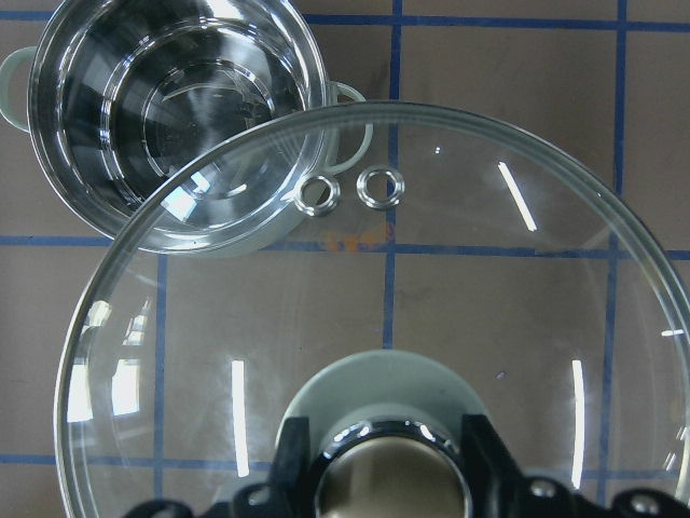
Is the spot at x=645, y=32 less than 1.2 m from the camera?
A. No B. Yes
B
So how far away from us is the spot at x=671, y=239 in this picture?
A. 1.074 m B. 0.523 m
B
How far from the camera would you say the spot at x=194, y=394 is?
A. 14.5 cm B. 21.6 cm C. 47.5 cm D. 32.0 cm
C
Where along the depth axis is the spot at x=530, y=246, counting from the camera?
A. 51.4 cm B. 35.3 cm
A
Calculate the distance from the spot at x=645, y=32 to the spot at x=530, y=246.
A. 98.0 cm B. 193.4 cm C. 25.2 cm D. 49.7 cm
C
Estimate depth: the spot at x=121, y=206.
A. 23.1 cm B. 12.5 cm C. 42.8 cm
C
